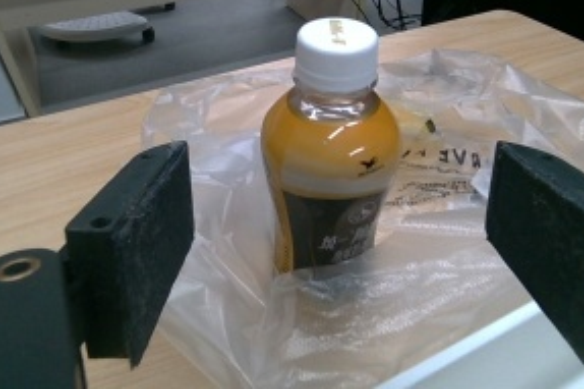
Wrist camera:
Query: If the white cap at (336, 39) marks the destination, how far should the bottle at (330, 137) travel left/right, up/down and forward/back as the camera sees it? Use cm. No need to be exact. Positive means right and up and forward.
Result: +0, +3, -1
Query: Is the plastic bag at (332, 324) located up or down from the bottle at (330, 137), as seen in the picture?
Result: down
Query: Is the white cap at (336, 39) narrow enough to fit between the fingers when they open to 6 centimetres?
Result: Yes
